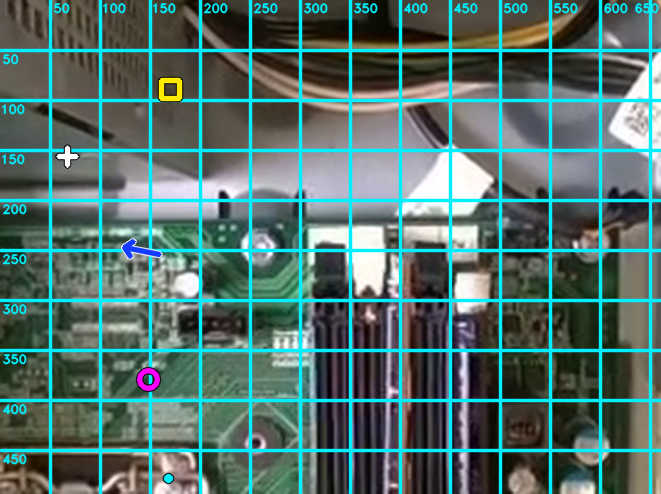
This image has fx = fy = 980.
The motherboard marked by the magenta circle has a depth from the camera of 0.214 metres.
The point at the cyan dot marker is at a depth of 0.212 metres.
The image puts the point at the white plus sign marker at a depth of 0.150 metres.
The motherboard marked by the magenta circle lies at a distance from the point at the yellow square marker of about 0.069 metres.
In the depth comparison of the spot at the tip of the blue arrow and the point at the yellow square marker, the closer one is the point at the yellow square marker.
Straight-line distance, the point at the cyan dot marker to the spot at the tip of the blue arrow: 0.052 metres.
